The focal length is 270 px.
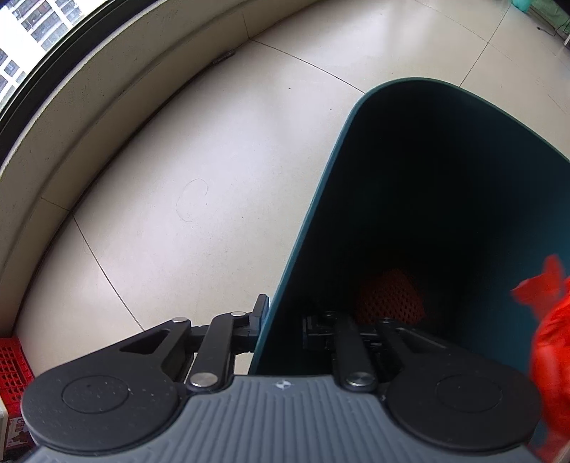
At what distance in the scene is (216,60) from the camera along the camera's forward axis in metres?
0.495

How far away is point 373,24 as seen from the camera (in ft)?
1.665

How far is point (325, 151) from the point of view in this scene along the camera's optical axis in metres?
0.423

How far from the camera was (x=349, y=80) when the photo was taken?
46.3cm

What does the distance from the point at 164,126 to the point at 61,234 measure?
332 mm

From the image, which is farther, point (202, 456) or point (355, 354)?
point (355, 354)

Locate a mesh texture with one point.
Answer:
(390, 295)

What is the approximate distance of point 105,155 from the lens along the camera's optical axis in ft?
1.480

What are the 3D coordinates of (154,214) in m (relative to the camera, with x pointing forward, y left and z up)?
(0.433, 0.215, 0.032)

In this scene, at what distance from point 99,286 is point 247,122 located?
40.8 cm

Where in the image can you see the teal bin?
(314, 221)

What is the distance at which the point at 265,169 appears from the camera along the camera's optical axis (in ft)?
1.398

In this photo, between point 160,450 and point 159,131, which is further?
point 159,131

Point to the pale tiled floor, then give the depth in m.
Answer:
(177, 177), 0.442 m

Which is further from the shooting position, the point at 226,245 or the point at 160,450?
the point at 226,245

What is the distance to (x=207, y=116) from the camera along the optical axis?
1.526 ft

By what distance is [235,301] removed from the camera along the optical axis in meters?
0.384

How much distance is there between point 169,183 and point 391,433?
0.473 metres

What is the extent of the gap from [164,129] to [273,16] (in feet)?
1.285

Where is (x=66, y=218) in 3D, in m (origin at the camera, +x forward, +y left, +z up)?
(0.454, 0.463, 0.032)
